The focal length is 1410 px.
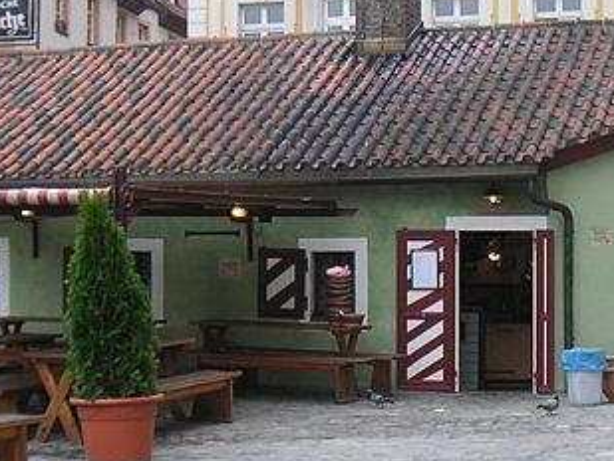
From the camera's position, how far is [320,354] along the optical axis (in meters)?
16.3

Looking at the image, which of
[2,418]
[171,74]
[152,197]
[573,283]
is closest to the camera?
[2,418]

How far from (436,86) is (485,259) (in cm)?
237

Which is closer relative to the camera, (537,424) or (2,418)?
(2,418)

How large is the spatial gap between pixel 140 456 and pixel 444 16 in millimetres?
19322

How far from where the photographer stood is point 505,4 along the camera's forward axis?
28602 millimetres

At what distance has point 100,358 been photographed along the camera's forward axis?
11.2 metres

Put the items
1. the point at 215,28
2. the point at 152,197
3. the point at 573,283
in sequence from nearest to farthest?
the point at 152,197, the point at 573,283, the point at 215,28

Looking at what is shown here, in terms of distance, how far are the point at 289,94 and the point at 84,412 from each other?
25.9 ft

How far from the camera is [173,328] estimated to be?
17.5 meters

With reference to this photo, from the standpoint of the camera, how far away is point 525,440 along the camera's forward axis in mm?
11918

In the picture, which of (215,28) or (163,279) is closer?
(163,279)

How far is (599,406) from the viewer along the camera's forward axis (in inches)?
559

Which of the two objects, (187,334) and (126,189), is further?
(187,334)

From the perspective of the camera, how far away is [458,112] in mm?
16805

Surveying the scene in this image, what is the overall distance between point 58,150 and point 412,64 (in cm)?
469

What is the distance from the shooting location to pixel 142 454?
11.3 metres

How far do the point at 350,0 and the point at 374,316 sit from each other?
46.2 feet

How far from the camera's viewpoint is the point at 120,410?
1112cm

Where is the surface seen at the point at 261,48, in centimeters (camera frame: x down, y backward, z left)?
(-256, -1992, 64)

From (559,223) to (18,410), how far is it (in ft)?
20.5

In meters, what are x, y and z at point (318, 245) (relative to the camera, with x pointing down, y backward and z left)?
(0.18, -16.88, -0.14)

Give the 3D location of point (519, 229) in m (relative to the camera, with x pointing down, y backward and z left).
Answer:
(-0.01, -16.10, -2.44)
